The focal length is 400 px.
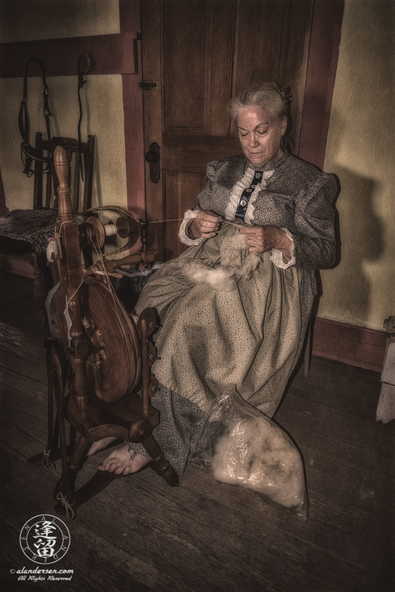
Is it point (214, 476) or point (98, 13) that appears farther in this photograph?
point (98, 13)

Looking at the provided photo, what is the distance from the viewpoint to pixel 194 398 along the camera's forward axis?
1535mm

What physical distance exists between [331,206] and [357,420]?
41.6 inches

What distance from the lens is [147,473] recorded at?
1.66 meters

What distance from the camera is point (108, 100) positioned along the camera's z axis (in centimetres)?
271

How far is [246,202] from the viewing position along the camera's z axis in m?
1.86

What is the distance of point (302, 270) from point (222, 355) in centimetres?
59

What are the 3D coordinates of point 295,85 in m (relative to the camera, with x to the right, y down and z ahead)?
(0.51, -1.09, 2.05)

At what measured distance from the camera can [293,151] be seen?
85.4 inches

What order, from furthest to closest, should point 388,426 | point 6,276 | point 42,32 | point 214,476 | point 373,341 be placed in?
1. point 6,276
2. point 42,32
3. point 373,341
4. point 388,426
5. point 214,476

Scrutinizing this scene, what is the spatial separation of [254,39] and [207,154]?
2.10ft

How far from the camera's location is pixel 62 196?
114 centimetres

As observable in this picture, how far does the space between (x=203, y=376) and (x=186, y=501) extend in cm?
48

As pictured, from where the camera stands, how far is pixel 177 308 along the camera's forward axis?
1.61m

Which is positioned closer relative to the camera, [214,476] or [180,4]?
[214,476]

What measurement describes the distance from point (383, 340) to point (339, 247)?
597 mm

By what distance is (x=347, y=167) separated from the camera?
207 cm

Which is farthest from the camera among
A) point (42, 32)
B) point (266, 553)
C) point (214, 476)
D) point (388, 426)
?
point (42, 32)

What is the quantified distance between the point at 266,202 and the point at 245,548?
54.0 inches

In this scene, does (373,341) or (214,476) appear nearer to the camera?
(214,476)

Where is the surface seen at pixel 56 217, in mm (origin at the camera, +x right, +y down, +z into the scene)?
(-998, -558, 2797)

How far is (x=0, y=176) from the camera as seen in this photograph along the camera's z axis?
347 centimetres

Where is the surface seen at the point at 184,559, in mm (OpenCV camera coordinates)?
(-43, 889, 1331)
